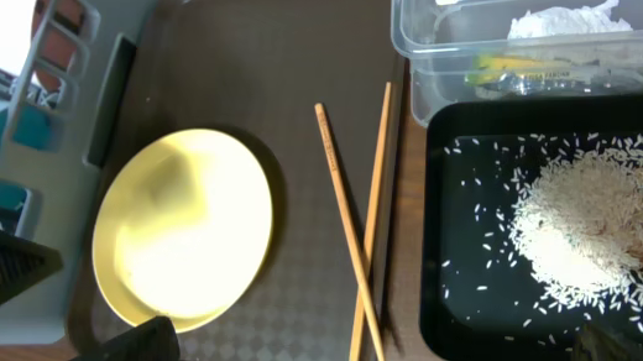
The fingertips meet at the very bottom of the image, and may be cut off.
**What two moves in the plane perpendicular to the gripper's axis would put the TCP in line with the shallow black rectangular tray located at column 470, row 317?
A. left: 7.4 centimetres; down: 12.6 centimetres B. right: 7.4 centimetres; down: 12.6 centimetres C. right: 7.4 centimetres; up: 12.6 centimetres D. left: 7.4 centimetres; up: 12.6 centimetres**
B.

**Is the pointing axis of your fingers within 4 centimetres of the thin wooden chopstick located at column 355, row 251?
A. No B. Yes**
A.

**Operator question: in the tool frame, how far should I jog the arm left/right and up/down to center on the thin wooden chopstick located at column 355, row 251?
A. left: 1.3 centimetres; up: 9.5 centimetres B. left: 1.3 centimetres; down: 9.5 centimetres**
B.

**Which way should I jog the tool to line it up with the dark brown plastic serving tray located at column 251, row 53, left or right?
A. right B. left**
B.

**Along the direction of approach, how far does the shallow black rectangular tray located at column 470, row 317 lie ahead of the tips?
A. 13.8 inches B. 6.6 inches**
B.

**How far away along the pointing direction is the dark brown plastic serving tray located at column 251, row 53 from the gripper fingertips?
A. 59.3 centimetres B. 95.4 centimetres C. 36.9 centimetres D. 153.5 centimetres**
C.

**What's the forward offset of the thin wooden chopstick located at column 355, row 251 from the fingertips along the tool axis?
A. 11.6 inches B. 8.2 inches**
B.

